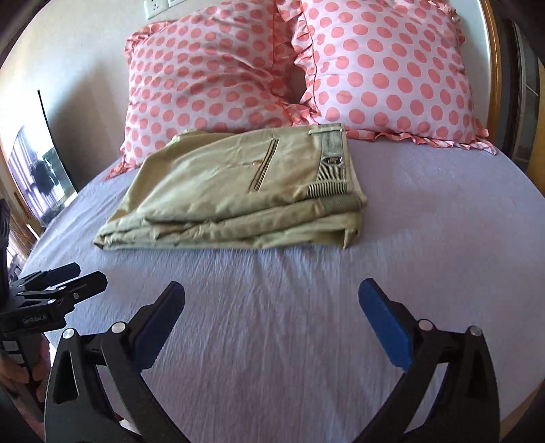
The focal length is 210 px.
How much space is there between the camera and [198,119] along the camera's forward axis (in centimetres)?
36.8

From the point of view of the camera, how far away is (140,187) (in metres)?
0.271

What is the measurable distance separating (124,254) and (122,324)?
6.99 inches

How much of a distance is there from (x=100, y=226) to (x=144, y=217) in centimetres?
17.0

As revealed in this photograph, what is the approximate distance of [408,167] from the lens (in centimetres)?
24.0

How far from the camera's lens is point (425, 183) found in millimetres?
208

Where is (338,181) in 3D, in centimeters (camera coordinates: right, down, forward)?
(5.5, -3.3, 16.7)

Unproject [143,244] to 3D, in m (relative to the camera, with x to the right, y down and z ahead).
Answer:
(-0.135, 0.024, 0.189)

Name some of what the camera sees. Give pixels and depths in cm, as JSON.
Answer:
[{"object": "polka-dot pillows", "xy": [211, 88], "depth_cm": 36.4}]

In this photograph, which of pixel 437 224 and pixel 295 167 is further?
pixel 295 167

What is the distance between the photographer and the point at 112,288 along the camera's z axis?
0.536 feet

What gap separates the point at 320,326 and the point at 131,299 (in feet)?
0.535

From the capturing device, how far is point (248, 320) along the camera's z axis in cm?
13.1

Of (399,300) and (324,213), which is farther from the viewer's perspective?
(324,213)

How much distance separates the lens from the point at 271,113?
372mm

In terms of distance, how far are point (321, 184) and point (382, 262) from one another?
0.080m

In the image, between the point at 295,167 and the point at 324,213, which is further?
the point at 295,167

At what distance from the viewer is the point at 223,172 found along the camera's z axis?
0.796 feet
